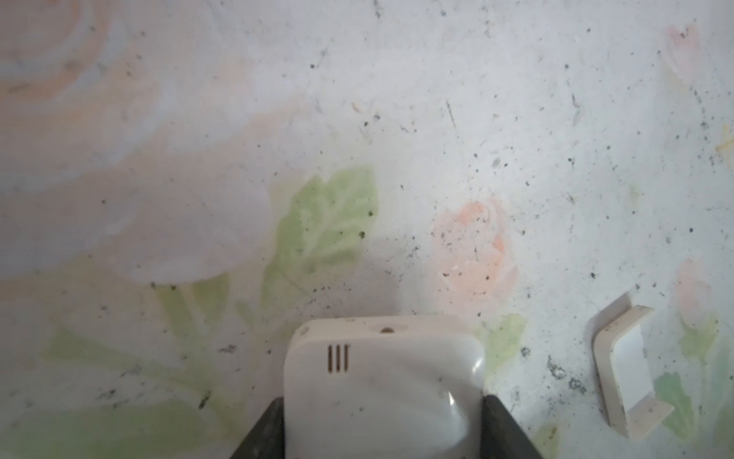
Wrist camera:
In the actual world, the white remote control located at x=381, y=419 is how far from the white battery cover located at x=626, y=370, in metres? Approximately 0.152 metres.
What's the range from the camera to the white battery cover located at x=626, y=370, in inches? Approximately 6.2 inches.
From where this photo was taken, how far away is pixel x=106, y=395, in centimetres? Approximately 9.2 centimetres.
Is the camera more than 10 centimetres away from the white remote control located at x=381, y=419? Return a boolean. False
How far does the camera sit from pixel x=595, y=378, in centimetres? Approximately 15.4 centimetres.
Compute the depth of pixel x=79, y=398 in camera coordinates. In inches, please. Approximately 3.6 inches.
